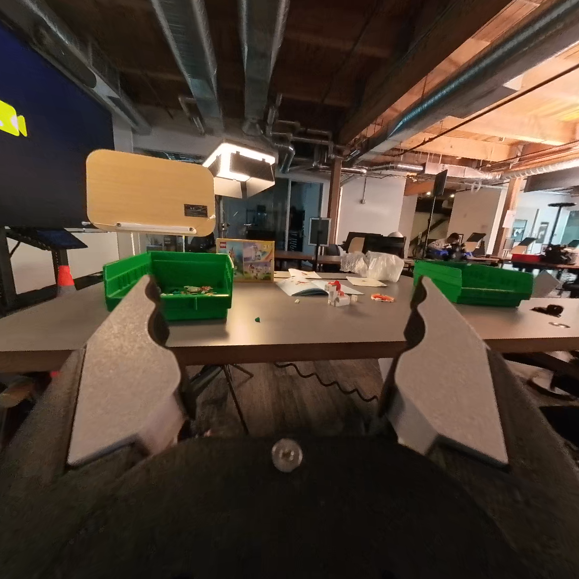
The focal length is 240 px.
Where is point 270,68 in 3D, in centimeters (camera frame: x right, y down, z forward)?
(-23.2, -263.5, 290.2)

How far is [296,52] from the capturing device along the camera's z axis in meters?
3.365

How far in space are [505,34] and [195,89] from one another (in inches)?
133.85

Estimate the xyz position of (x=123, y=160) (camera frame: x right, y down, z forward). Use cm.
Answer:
(-49.2, -38.1, 71.9)

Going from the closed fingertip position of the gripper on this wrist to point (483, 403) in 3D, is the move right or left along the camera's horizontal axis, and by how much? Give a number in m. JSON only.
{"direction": "right", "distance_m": 0.051}

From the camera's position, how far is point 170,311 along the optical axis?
0.443 m

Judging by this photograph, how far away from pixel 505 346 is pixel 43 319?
0.857 metres

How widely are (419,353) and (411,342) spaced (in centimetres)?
2.7

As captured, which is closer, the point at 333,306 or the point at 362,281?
the point at 333,306

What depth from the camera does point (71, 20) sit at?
2703 mm

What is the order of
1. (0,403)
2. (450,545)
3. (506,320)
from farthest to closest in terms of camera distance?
(506,320), (0,403), (450,545)

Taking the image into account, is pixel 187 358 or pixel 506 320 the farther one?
pixel 506 320

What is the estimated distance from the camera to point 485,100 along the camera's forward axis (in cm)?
283.1

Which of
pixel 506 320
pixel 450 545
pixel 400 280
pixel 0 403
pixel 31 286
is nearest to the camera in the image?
pixel 450 545

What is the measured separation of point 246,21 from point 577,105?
5.829 meters

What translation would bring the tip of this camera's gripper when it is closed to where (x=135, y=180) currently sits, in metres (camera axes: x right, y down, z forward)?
(-0.462, -0.311, 0.577)

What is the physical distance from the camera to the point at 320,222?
2666mm

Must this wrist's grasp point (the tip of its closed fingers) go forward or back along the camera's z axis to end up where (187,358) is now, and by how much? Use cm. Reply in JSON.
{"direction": "forward", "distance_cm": 21.2}

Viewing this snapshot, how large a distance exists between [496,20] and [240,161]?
4113 mm

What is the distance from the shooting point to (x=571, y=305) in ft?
2.723

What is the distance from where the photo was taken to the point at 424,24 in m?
2.659

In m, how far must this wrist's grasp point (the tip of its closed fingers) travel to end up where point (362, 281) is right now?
0.885

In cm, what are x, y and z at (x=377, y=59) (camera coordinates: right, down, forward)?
(125.2, -328.9, 347.1)

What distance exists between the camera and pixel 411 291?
0.875m

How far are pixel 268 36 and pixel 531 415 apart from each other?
11.492ft

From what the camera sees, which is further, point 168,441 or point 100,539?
point 168,441

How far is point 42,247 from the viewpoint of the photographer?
1375mm
